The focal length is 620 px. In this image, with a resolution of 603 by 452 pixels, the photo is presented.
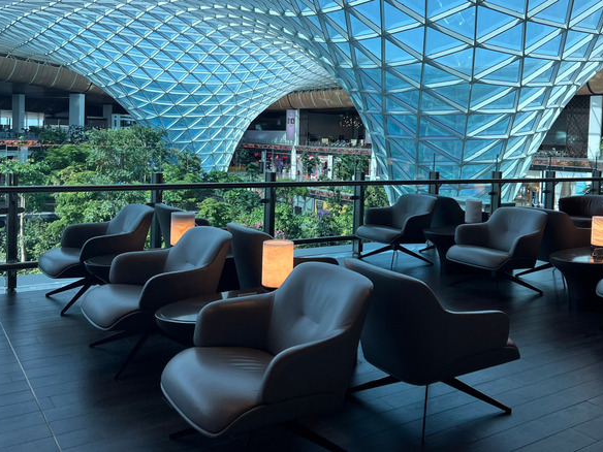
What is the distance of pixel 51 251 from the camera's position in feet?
21.5

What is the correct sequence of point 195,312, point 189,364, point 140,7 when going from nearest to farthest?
point 189,364
point 195,312
point 140,7

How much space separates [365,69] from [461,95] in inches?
128

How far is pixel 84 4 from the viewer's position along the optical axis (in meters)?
25.2

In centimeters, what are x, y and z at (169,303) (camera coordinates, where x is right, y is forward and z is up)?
(-95, 454, -56)

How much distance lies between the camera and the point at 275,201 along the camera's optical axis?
27.4 ft

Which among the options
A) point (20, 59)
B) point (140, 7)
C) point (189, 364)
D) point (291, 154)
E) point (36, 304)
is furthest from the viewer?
point (291, 154)

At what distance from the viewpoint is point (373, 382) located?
4.03 metres

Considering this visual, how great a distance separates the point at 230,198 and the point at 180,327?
4.50 meters

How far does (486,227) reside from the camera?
25.2ft

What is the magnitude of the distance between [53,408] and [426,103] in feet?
59.6

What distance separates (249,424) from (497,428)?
157cm

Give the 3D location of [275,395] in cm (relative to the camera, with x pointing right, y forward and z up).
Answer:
(-12, 288, -78)

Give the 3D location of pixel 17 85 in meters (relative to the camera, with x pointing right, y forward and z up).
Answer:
(-18.34, 41.19, 9.10)

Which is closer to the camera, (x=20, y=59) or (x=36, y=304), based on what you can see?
(x=36, y=304)

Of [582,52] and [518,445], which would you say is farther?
[582,52]

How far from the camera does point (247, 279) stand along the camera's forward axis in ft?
17.6

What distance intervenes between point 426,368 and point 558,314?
3245mm

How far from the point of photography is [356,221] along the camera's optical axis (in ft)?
30.6

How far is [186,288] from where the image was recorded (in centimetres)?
465

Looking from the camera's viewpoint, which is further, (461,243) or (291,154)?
(291,154)

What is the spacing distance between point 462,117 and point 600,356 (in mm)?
16799

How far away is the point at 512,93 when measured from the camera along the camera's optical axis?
20.0 meters
